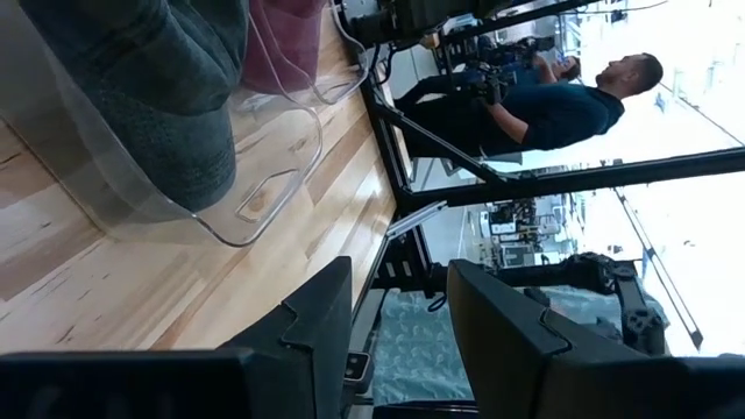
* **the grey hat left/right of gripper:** left
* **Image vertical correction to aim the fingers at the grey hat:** up
